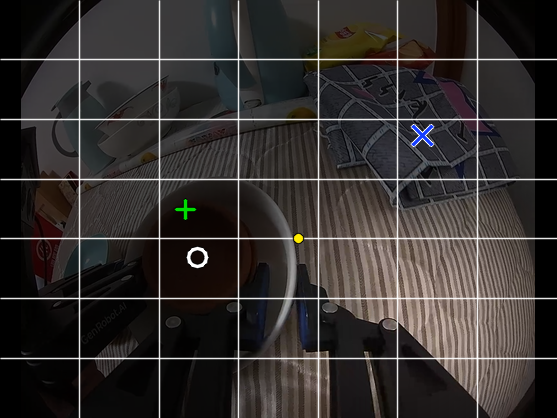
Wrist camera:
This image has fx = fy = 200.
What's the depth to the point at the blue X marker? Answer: 15.0 cm
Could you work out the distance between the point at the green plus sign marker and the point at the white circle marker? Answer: 3.3 cm
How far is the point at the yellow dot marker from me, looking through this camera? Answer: 16.2 cm
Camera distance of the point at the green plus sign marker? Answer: 12.1 cm
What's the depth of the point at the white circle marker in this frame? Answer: 12.4 cm
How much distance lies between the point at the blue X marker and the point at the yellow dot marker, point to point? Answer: 16.3 cm
